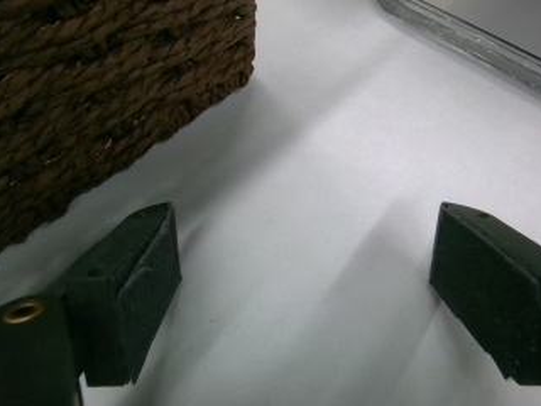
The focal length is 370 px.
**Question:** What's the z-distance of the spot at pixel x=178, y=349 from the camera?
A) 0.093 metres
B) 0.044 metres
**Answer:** A) 0.093 metres

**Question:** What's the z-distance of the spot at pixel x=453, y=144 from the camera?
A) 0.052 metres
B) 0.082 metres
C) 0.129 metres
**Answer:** C) 0.129 metres

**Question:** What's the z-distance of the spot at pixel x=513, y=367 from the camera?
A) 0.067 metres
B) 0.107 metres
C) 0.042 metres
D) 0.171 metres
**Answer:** A) 0.067 metres

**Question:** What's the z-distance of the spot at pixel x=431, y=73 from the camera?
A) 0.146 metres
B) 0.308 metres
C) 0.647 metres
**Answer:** A) 0.146 metres

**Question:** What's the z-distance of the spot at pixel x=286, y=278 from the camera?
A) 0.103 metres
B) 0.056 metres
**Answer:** A) 0.103 metres

